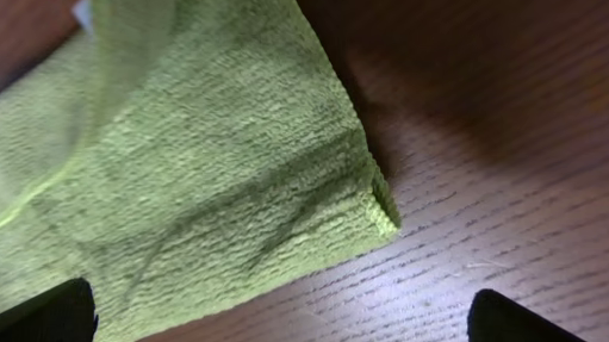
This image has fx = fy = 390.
depth of point x=557, y=203: 13 cm.
closer to camera (point x=553, y=271 vs point x=118, y=219): Point x=553, y=271.
shallower of point x=17, y=227 and point x=211, y=247: Point x=211, y=247.
camera proximity point x=478, y=311 vs point x=436, y=33: Point x=478, y=311.
real distance point x=557, y=203 to point x=17, y=227: 22 cm.
